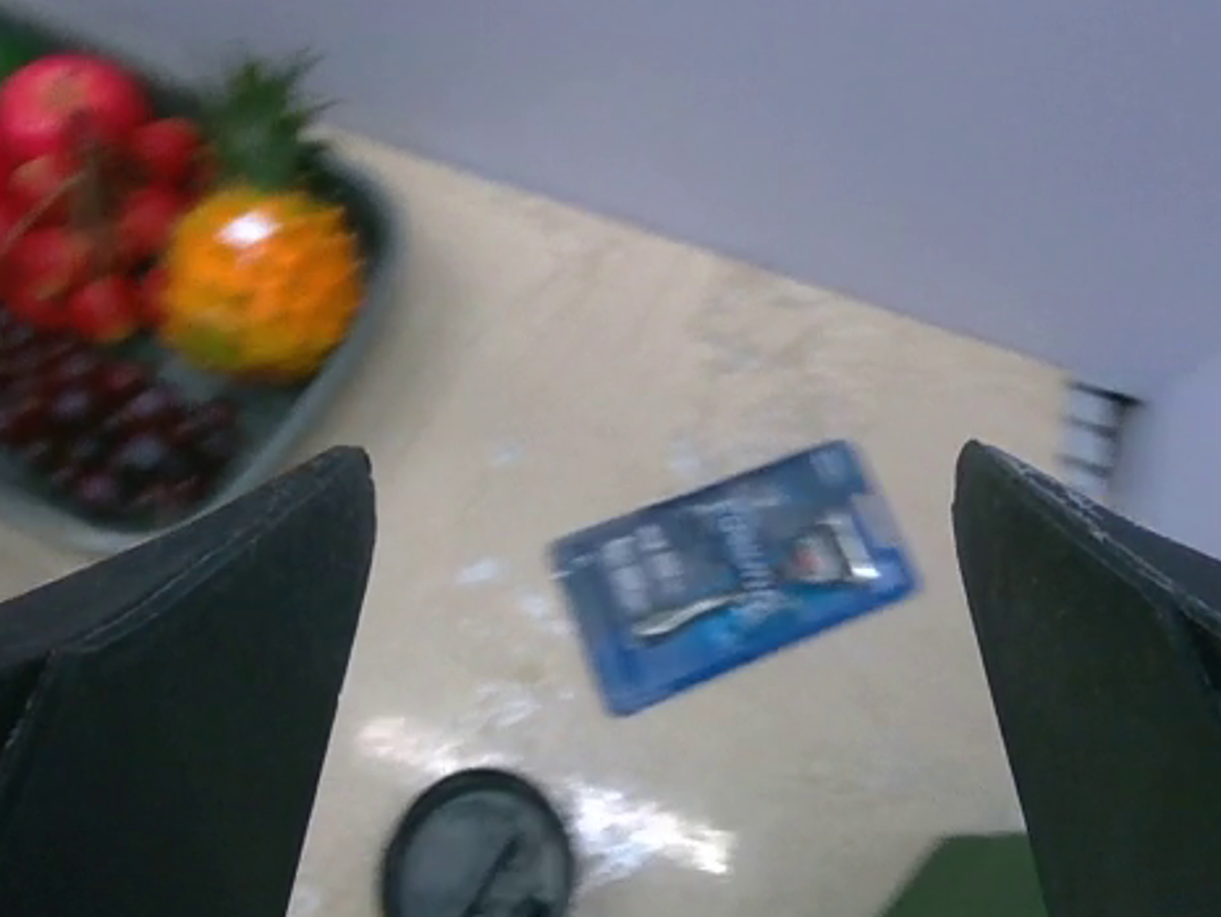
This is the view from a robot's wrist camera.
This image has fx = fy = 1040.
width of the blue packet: 10 centimetres.
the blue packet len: 20 centimetres.
